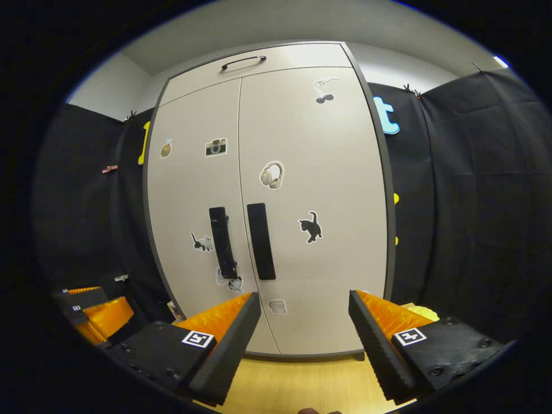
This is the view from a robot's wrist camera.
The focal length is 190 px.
3D distance between the cabinet near x=330, y=172 and the spot at x=405, y=255: 731 mm
camera depth of the cabinet near x=330, y=172: 293 mm
depth of the spot at x=363, y=114: 271 mm
the spot at x=340, y=135 distance to camera: 284 mm
